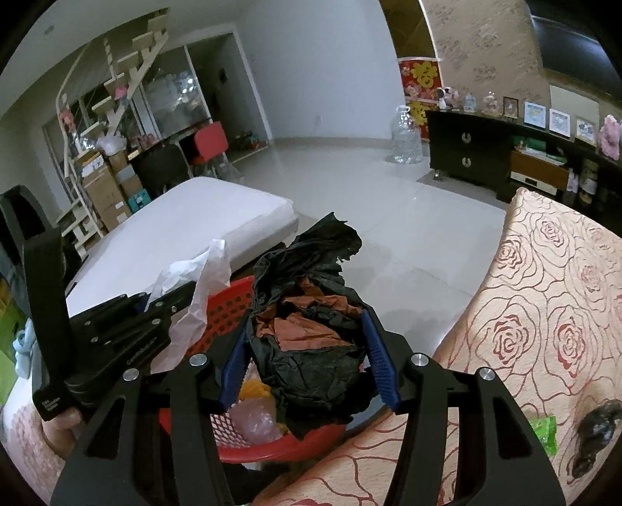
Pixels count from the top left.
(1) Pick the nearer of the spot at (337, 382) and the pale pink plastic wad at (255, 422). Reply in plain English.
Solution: Depth-wise, of the spot at (337, 382) and the pale pink plastic wad at (255, 422), the nearer is the spot at (337, 382).
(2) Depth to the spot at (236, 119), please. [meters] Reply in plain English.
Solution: Looking through the camera, the spot at (236, 119) is about 3.784 meters away.
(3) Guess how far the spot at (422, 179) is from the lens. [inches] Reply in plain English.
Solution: The depth of the spot at (422, 179) is 52.9 inches.
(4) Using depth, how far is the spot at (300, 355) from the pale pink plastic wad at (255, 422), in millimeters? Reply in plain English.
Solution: The spot at (300, 355) and the pale pink plastic wad at (255, 422) are 214 millimeters apart.
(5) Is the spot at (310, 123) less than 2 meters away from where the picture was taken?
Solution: no
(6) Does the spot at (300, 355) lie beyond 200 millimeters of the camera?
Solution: no
